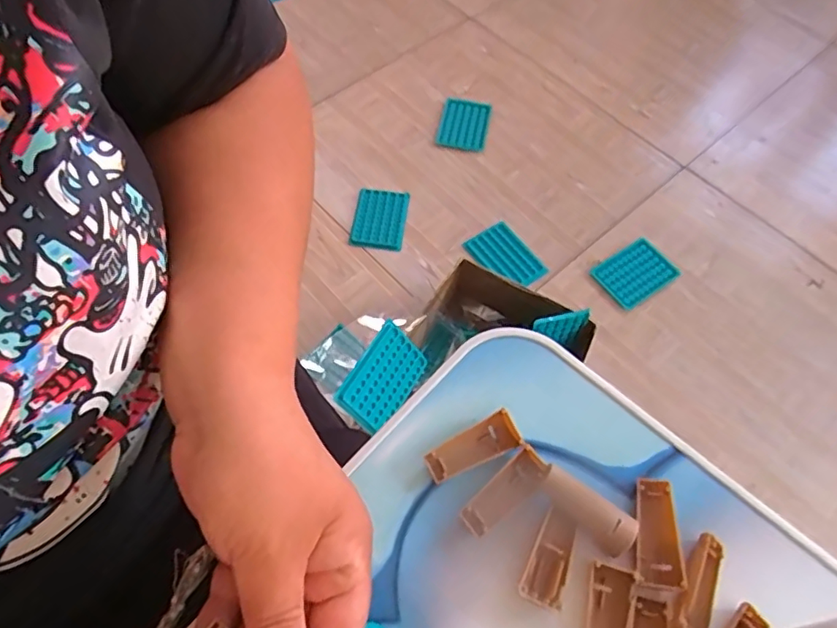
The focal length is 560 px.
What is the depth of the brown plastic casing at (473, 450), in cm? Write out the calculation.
Endpoints: (428, 468), (515, 425)
Physical size ~ 5.0 cm
Size in pixels = sqrt((515 - 428)**2 + (468 - 425)**2) = 97 px
Depth = focal length * physical size / size in pixels = 560 * 5.0 / 97 = 28.9 cm
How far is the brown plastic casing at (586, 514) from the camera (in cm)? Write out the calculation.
Endpoints: (542, 482), (632, 544)
Physical size ~ 5.4 cm
Size in pixels = sqrt((632 - 542)**2 + (544 - 482)**2) = 109 px
Depth = focal length * physical size / size in pixels = 560 * 5.4 / 109 = 27.7 cm
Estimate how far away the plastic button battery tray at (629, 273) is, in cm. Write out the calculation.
Endpoints: (606, 292), (661, 253)
Physical size ~ 12.0 cm
Size in pixels = sqrt((661 - 606)**2 + (292 - 253)**2) = 67 px
Depth = focal length * physical size / size in pixels = 560 * 12.0 / 67 = 100.3 cm
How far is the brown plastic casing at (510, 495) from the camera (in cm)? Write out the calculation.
Endpoints: (540, 458), (469, 530)
Physical size ~ 5.1 cm
Size in pixels = sqrt((540 - 469)**2 + (530 - 458)**2) = 101 px
Depth = focal length * physical size / size in pixels = 560 * 5.1 / 101 = 28.3 cm
